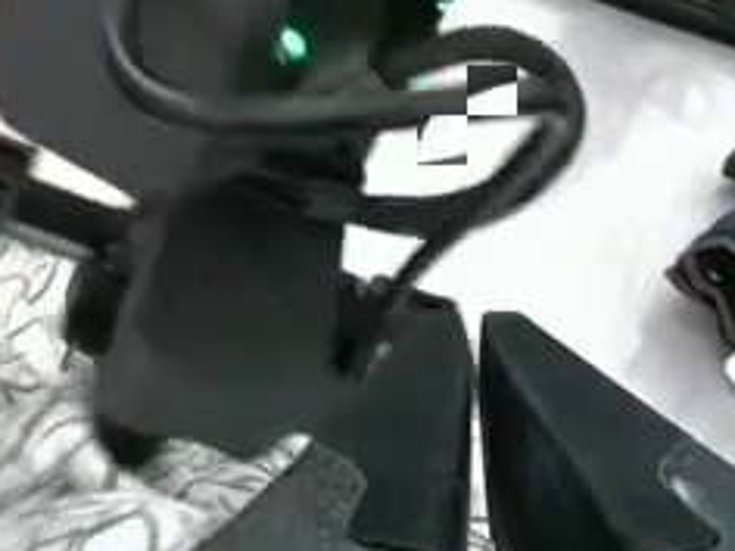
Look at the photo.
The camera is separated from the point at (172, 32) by 197 millimeters.
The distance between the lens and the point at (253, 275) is 238 millimeters.
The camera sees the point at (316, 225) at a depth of 243 millimeters.
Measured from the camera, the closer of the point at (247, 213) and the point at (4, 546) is the point at (247, 213).
